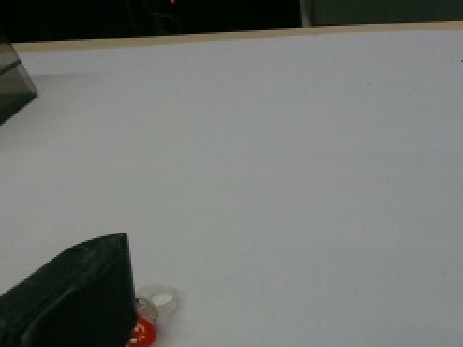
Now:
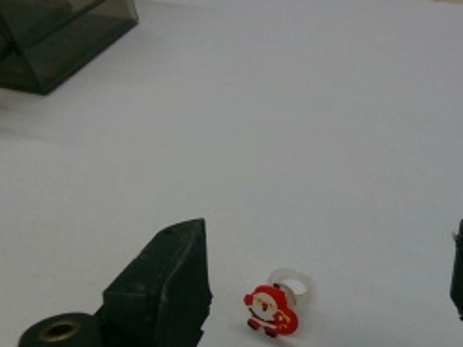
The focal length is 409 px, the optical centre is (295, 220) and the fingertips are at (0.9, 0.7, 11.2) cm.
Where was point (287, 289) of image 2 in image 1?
[147, 302]
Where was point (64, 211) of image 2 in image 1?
out of view
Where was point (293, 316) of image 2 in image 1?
[148, 325]
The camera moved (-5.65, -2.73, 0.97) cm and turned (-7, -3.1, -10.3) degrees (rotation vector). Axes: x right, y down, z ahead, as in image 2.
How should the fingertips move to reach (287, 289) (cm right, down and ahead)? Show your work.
In image 1: (147, 302)
Lens distortion: small
Without the rotation = (147, 302) rotated by (7, 3.1, 10.3) degrees = (166, 225)
Disparity in x = 166 - 287 = -121 px
Pixels from centre = 166 - 295 = -129 px
Depth = (focal length * move right - pixels from centre * move ahead) / disparity = (409 * (-5.65) - (-129) * 0.97) / (-121) = (-2310.85 - (-125.13)) / (-121) = -2185.72 / (-121) = 18.1 cm
Right of the camera = (x - centre x) * depth / focal length = (287 - 295) * 18.1 / 409 = -0.4 cm
Down from the camera = (y - centre y) * depth / focal length = (289 - 220) * 18.1 / 409 = 3.1 cm
From the fingertips = (right, down, depth) - fingertips = (-0.4, 3.1, 18.1) - (0.9, 0.7, 11.2) = (-1.3, 2.4, 6.9) cm
Between the fingers? no
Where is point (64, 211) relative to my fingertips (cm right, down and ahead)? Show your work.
In image 1: out of view, so can't triangulate
Depth: about 23.0 cm
Right of the camera = (x - centre x) * depth / focal length = (64 - 295) * 23.0 / 409 = -13.0 cm
Down from the camera = (y - centre y) * depth / focal length = (211 - 220) * 23.0 / 409 = -0.5 cm
From the fingertips = (right, down, depth) - fingertips = (-13.0, -0.5, 23.0) - (0.9, 0.7, 11.2) = (-13.9, -1.2, 11.8) cm
Between the fingers? no
